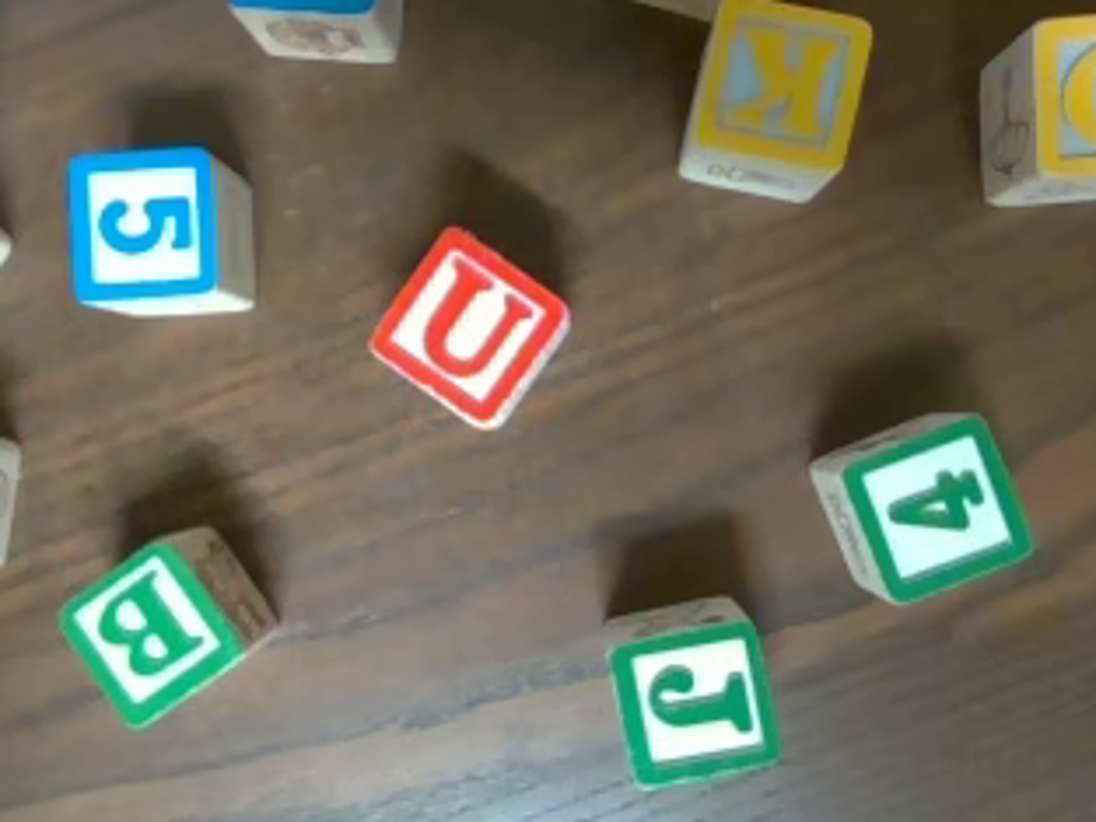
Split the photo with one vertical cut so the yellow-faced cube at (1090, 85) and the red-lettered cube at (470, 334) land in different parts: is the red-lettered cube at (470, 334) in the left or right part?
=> Left.
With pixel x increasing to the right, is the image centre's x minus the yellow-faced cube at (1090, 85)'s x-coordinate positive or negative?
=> Negative.
